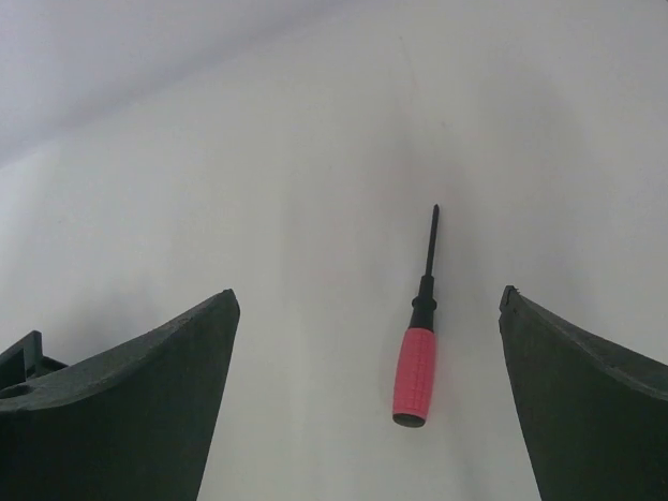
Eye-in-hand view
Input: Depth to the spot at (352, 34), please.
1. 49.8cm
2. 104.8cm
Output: 1. 49.8cm
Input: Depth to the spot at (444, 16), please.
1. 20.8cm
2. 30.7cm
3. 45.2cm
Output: 3. 45.2cm
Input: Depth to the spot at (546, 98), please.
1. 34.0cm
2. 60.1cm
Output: 1. 34.0cm
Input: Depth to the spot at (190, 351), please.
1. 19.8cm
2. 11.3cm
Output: 2. 11.3cm
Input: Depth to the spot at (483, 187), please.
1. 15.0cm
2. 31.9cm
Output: 2. 31.9cm
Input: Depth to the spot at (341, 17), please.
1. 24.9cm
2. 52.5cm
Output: 2. 52.5cm
